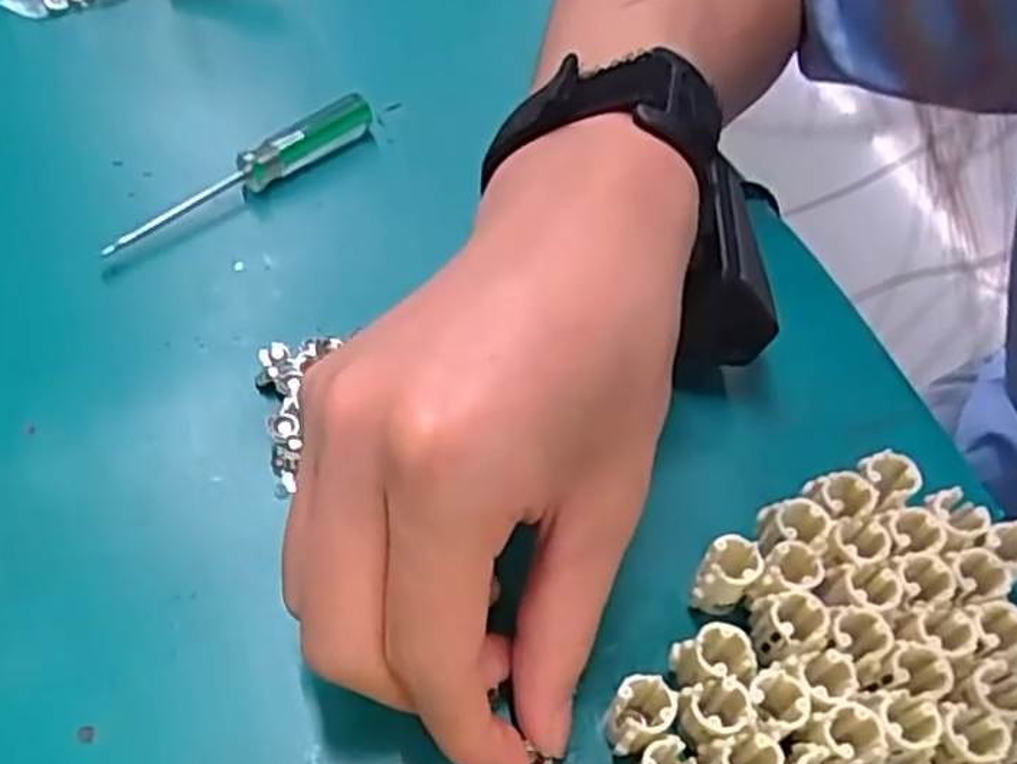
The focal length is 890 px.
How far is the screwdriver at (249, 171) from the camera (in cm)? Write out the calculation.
Edges: (101, 254), (372, 107)
Physical size across the view ≈ 11.3 cm
Size in pixels = √((372 - 101)² + (254 - 107)²) = 308 px
Depth = focal length × physical size / size in pixels = 890 × 11.3 / 308 = 32.7 cm
